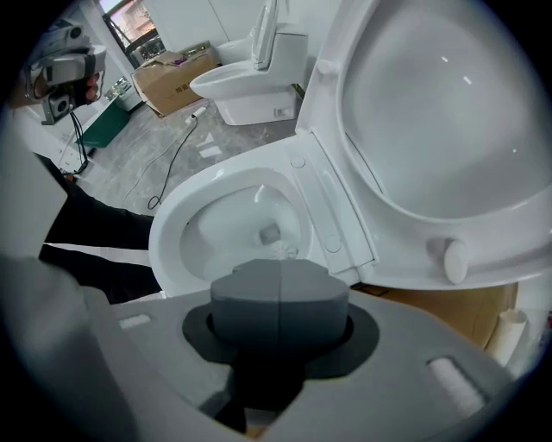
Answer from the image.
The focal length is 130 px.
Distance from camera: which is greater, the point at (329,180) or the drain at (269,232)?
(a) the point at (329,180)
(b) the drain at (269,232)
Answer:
b
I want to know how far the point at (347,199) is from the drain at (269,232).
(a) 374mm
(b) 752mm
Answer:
a
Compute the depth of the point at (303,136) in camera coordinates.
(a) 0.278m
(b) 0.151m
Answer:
a
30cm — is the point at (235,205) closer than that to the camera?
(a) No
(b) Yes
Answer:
a
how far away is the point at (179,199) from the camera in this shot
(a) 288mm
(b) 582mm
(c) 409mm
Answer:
a
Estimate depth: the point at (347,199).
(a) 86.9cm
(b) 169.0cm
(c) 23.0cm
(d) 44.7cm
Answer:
c
